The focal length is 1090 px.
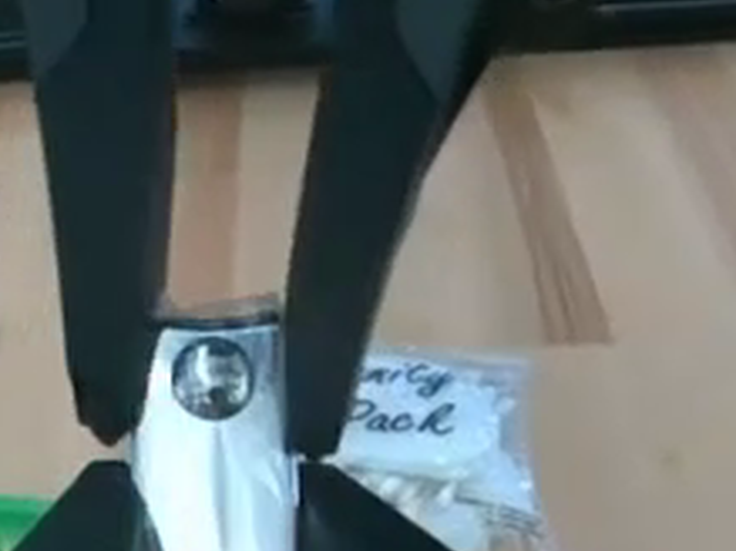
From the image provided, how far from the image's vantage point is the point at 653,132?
504 millimetres

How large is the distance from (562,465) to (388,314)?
0.09 meters

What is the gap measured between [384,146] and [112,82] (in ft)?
0.09

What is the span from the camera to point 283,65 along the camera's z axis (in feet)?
1.81

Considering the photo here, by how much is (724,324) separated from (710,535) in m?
0.10

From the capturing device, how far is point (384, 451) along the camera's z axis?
313 millimetres

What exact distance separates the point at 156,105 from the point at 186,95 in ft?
1.44

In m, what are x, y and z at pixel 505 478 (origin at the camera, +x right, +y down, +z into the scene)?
(0.036, 0.057, 0.319)

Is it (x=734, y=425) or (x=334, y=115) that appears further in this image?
(x=734, y=425)

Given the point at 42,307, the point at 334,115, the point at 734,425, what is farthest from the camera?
the point at 42,307

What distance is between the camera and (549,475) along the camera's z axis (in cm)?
34.5

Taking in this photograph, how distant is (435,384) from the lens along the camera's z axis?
336mm

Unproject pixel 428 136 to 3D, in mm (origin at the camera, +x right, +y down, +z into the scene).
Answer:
(5, -13, 105)

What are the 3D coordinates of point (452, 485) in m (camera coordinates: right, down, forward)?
(0.021, 0.058, 0.312)

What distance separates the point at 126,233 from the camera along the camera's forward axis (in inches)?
3.95

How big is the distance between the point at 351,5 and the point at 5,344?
12.30 inches

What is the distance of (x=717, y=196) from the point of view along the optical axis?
46.4 centimetres

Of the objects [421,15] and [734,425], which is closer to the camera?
[421,15]

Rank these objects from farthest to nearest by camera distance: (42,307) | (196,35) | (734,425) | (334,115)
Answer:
(196,35) > (42,307) > (734,425) > (334,115)

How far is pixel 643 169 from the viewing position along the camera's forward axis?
0.48 metres

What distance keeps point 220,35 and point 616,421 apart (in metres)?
0.28

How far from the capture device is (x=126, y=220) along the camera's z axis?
0.10 m
